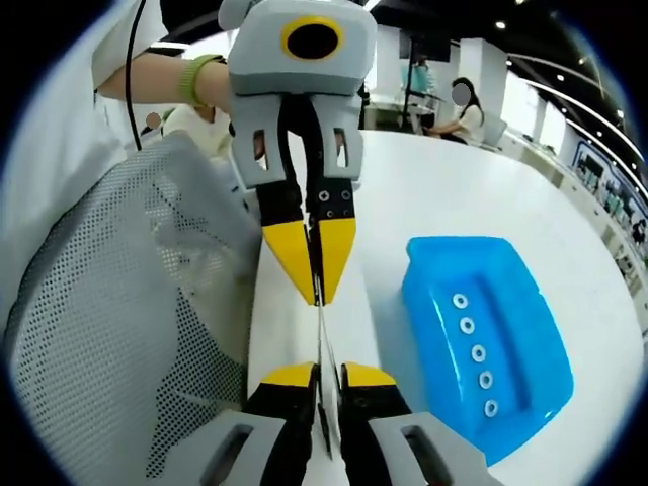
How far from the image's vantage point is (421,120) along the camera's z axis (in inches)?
66.80

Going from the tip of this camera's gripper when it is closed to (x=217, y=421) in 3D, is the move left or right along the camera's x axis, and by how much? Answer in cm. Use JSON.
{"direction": "left", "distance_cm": 3.7}

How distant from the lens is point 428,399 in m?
0.118

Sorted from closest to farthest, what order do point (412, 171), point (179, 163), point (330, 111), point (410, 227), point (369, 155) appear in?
1. point (330, 111)
2. point (179, 163)
3. point (410, 227)
4. point (412, 171)
5. point (369, 155)

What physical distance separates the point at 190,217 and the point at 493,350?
299 mm

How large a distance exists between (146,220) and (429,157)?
0.549m

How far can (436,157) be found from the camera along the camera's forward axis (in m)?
0.443

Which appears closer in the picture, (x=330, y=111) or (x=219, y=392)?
(x=330, y=111)

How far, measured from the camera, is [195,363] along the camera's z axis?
12.9cm

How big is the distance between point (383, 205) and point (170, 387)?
0.312m

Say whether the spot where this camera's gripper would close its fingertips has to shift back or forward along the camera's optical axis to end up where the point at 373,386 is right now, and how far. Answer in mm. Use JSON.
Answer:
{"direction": "back", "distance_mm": 49}

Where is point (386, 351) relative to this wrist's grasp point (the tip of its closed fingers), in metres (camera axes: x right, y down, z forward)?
(0.042, 0.010, 0.024)

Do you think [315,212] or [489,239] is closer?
[315,212]

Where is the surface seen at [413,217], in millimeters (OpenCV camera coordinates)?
(115, -55, 264)

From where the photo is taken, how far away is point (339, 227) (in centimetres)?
11.0

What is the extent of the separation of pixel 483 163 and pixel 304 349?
0.685 meters

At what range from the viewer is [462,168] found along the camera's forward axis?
0.411 metres

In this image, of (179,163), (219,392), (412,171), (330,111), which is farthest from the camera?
(412,171)

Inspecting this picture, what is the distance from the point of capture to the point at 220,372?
143 millimetres

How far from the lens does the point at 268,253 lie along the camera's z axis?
221mm

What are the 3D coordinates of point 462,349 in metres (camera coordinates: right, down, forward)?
(0.112, 0.075, 0.139)

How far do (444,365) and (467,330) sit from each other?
0.068 meters

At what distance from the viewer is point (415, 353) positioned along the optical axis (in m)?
0.145

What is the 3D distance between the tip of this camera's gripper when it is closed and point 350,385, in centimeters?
4.8

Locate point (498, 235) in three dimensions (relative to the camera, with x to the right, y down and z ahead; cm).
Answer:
(25.8, -3.5, 24.3)

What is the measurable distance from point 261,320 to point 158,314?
3.41 inches

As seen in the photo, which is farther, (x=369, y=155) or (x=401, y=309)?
(x=369, y=155)
